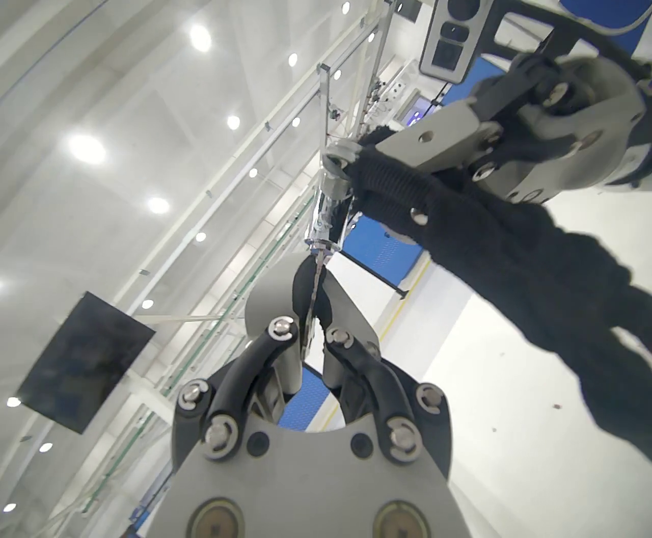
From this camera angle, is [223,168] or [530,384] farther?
[223,168]

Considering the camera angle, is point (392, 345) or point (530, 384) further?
point (392, 345)

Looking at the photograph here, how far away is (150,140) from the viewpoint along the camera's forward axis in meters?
3.18

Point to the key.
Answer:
(318,261)

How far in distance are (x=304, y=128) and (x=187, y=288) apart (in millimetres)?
4144

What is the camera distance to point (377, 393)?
0.227 feet

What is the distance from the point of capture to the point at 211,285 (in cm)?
547.7

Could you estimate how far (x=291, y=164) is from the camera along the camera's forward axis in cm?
553.4

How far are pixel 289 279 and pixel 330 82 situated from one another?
5654mm

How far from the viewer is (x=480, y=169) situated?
0.09 meters

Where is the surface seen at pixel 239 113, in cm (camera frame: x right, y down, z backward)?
(-118.6, -264.7, -395.7)

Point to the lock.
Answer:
(331, 204)

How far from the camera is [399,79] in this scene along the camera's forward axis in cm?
515.2

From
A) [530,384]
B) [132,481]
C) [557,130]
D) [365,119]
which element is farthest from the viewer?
[365,119]

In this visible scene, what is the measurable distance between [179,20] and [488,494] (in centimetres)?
462.9

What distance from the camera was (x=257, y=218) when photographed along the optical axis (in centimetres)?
563.5

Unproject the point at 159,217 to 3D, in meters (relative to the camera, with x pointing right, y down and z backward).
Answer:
(-2.355, -0.858, -3.727)

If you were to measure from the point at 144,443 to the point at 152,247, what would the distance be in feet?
11.28

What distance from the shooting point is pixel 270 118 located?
412.9 centimetres
